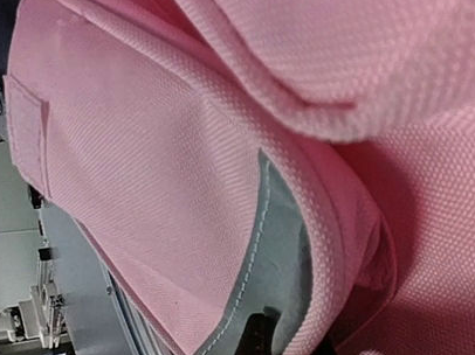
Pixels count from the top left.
Which vertical edge of the frame is the closest one to the pocket at (325, 230), left or right?
A: right
B: left
A: right

If the photo were flipped horizontally, which side would the pocket at (325, 230) be on, right or left?
A: right
B: left
B: left

